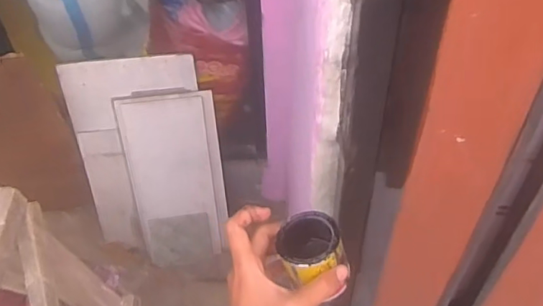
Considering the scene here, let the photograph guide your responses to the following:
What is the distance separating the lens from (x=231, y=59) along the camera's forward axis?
1620 mm

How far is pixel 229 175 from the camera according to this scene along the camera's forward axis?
1.977 m

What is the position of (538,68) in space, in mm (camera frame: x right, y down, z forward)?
(231, -73, 450)

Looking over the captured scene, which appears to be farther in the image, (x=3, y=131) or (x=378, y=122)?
(x=3, y=131)

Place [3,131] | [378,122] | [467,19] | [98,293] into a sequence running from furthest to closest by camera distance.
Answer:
[3,131] > [98,293] > [378,122] > [467,19]

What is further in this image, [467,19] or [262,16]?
[262,16]

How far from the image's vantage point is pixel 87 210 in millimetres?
1838

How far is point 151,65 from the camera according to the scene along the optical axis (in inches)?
62.26

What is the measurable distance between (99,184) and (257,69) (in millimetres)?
689

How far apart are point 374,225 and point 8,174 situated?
54.83 inches

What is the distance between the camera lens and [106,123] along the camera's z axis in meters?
1.662

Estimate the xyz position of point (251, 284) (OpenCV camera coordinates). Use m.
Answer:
(-0.017, 0.112, 0.442)

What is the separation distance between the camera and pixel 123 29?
2.238 meters

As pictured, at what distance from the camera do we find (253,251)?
0.465 meters

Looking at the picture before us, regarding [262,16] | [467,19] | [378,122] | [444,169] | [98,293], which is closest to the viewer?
[467,19]

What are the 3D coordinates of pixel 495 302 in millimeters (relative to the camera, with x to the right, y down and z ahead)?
(371, 248, 859)

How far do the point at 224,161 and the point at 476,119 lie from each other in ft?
4.906

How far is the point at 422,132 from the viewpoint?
0.506 meters

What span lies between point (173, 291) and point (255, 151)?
0.560m

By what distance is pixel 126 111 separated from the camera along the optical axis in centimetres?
161.3

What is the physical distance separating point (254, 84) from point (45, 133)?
673mm

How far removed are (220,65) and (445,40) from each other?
1.259 meters

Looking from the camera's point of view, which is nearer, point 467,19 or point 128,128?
point 467,19
